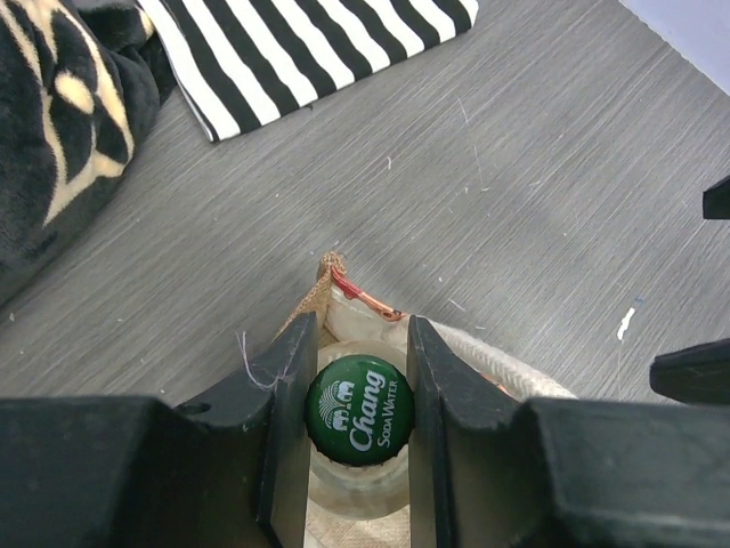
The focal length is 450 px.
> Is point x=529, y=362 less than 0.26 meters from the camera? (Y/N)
N.
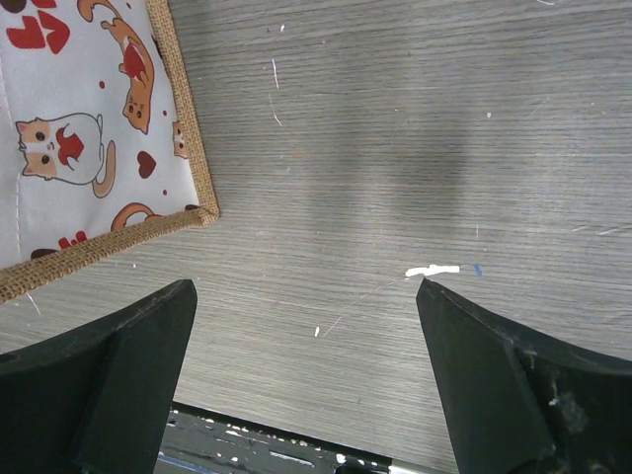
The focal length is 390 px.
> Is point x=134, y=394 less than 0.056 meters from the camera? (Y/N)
N.
